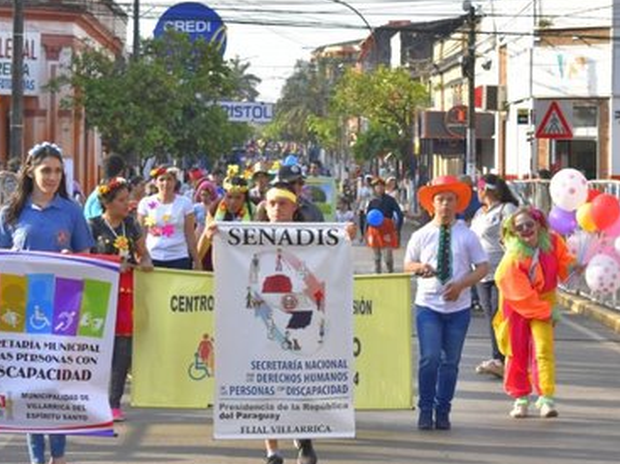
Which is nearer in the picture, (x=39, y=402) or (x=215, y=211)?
(x=39, y=402)

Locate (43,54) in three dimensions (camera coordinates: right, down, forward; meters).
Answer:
(-8.24, -5.47, 48.47)

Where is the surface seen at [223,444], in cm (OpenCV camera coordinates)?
(-55, 136, 1008)

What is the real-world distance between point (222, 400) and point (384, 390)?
1.18m

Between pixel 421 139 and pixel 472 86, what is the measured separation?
445 inches

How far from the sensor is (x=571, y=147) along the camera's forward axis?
48.9 metres

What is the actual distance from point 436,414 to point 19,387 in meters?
3.28

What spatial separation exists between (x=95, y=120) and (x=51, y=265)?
36.3 m

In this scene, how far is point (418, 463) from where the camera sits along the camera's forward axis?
949cm

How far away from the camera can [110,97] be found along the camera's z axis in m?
43.7

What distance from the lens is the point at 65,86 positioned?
5018cm

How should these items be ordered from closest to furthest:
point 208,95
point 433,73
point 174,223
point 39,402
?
point 39,402
point 174,223
point 208,95
point 433,73

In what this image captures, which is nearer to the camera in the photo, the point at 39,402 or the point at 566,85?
the point at 39,402

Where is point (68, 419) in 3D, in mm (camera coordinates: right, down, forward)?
(-1329, 1031, 8688)

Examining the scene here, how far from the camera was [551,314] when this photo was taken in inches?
459

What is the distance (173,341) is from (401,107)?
60364 millimetres

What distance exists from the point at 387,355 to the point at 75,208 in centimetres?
213

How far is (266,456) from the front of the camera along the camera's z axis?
961 cm

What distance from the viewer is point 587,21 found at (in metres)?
48.4

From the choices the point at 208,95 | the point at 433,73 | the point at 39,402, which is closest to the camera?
the point at 39,402

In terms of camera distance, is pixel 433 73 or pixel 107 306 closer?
pixel 107 306

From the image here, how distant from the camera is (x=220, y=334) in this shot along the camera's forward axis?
9099 mm

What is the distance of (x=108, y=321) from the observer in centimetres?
892
